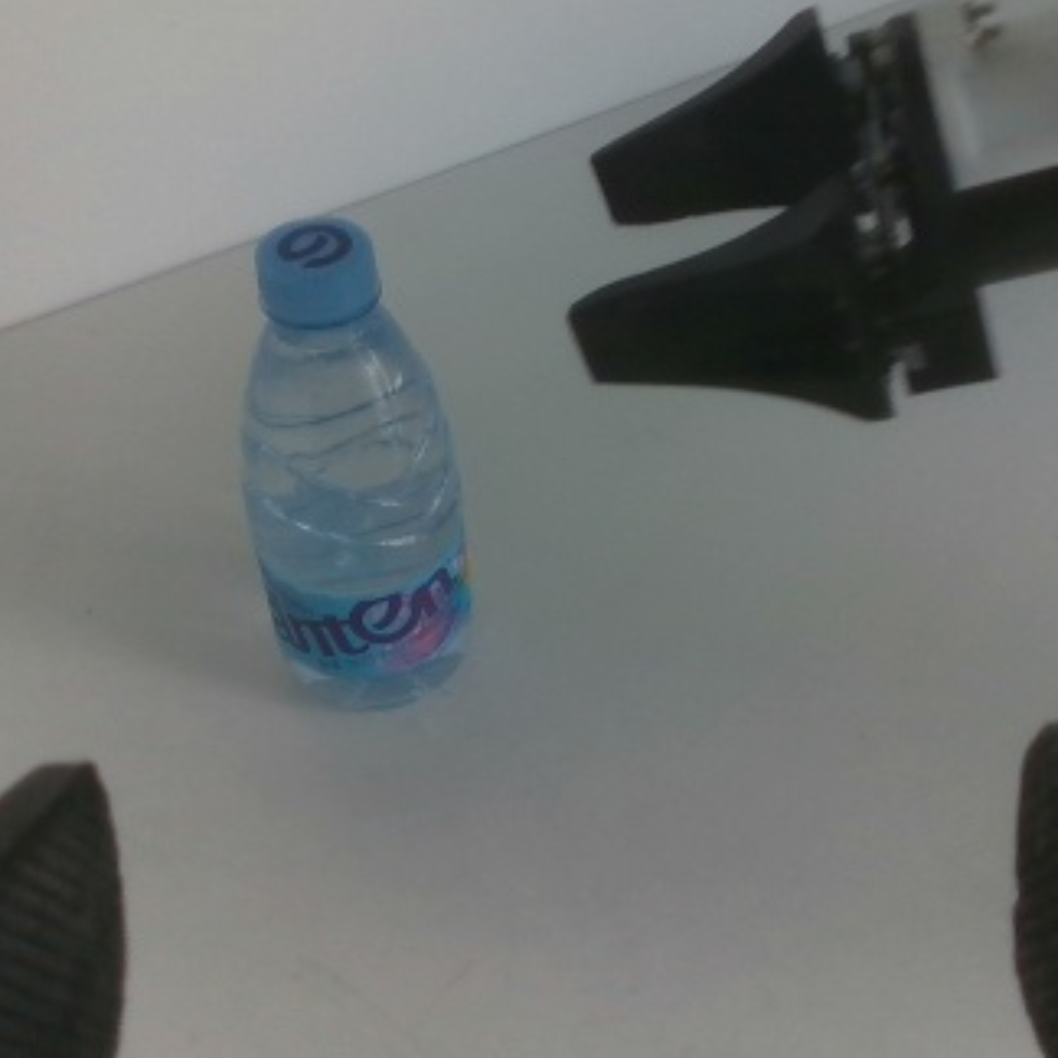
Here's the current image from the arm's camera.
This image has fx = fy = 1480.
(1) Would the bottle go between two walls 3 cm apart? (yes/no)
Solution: No.
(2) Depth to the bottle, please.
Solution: 41.3 cm.
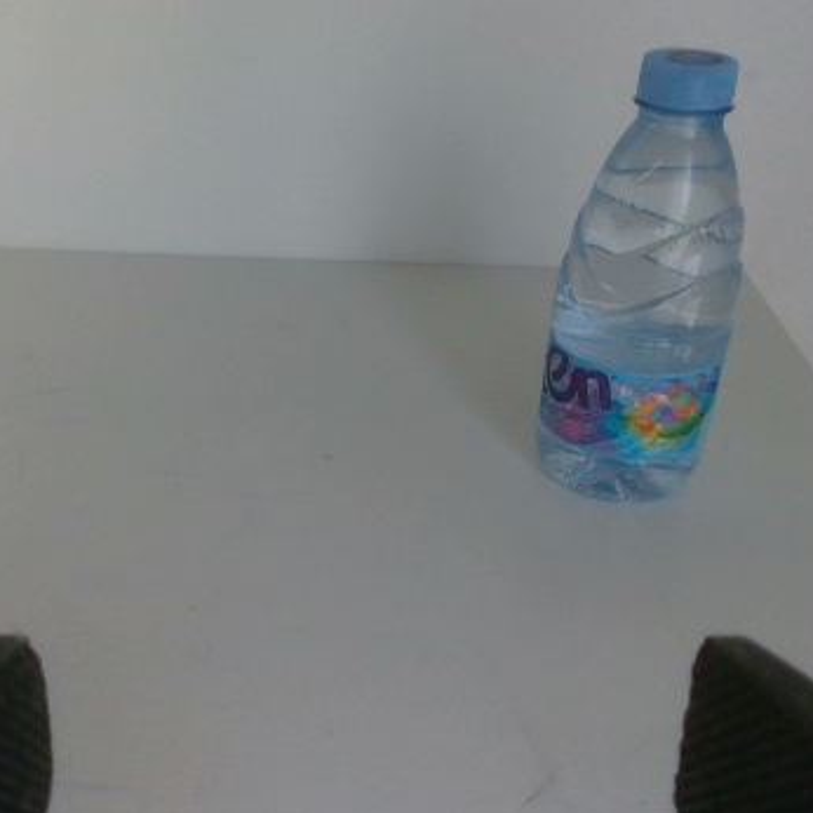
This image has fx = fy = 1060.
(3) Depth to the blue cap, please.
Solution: 34.4 cm.
